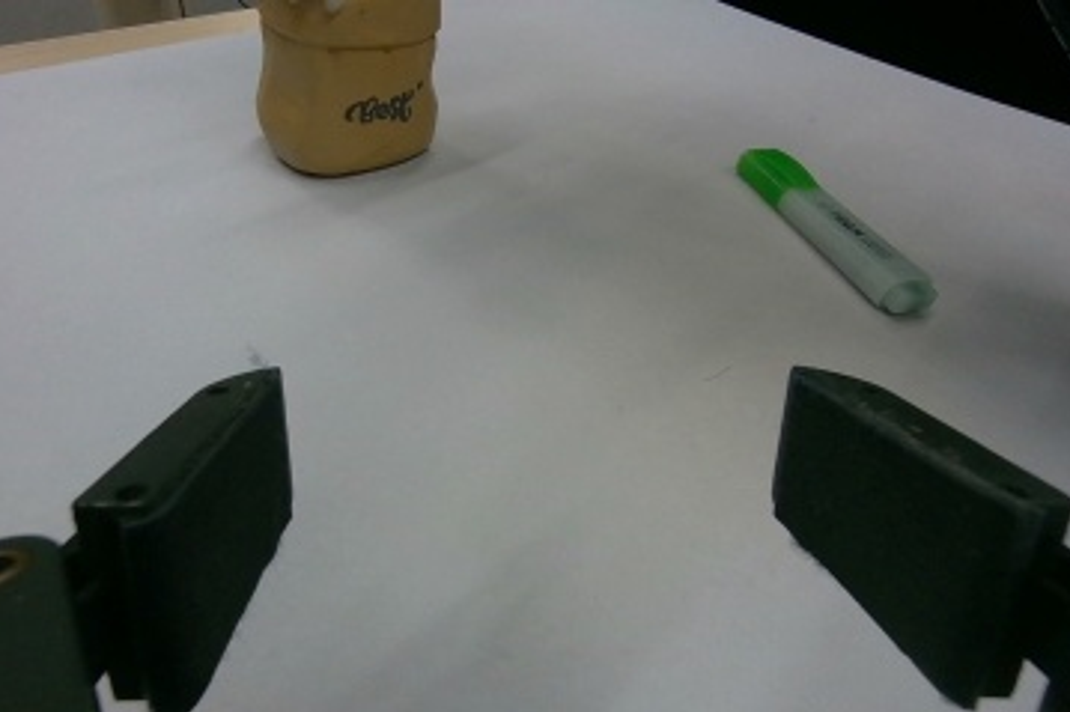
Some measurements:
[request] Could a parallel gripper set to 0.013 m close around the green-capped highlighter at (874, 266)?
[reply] no
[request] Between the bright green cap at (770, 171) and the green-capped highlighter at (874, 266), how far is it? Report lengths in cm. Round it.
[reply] 8 cm
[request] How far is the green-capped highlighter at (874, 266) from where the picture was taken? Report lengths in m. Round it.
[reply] 0.27 m
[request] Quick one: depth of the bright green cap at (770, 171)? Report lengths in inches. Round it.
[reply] 13 in
